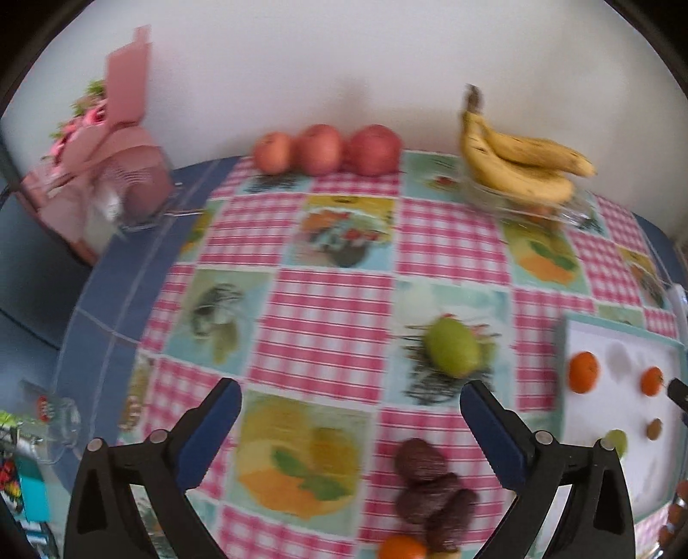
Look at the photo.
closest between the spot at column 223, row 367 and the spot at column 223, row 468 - The spot at column 223, row 468.
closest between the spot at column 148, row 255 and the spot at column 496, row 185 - The spot at column 496, row 185.
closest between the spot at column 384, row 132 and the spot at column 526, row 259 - The spot at column 526, row 259.
